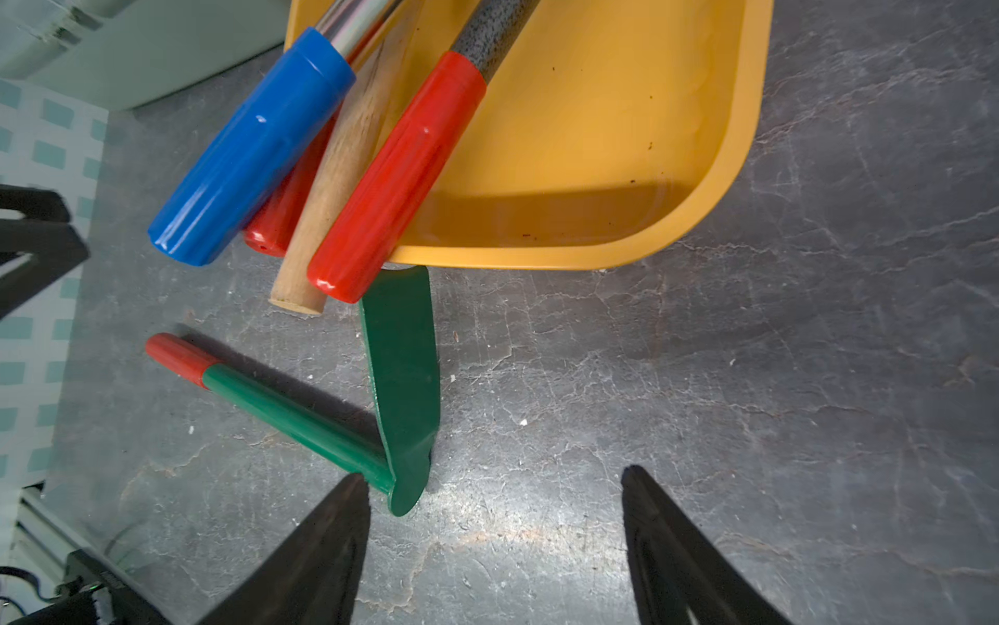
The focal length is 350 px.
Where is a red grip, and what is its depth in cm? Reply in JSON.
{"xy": [393, 187], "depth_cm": 15.0}
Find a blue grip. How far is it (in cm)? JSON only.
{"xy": [261, 141], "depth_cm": 15.2}
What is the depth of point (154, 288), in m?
0.407
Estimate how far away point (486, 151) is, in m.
0.230
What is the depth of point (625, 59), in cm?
19.9
